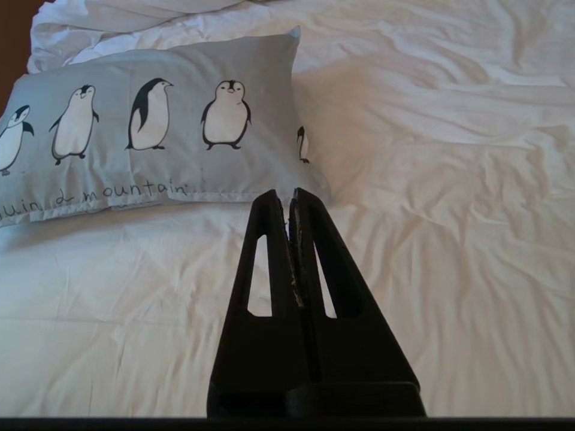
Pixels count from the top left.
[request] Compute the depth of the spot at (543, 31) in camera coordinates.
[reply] 0.812 m
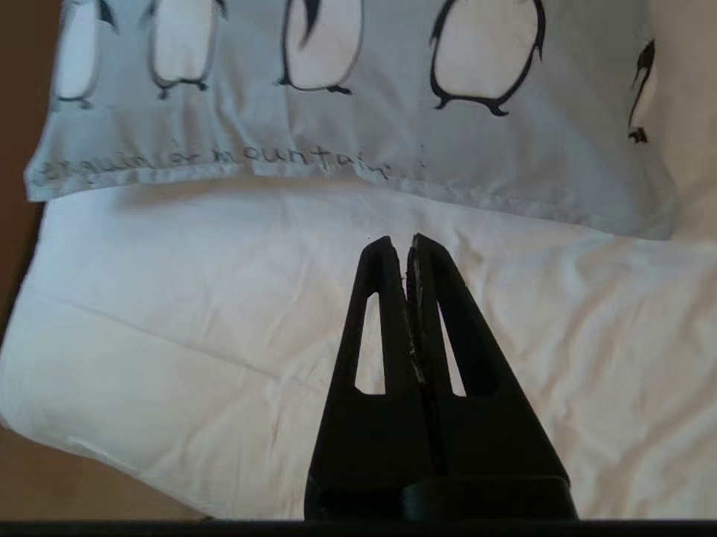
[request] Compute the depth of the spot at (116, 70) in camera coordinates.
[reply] 0.408 m
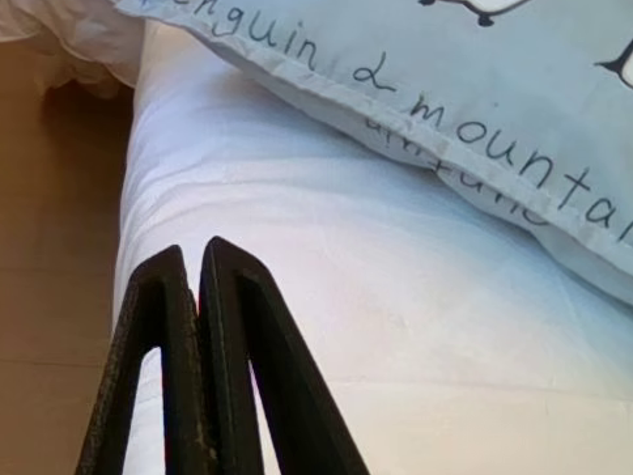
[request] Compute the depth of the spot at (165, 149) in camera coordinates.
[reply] 0.643 m
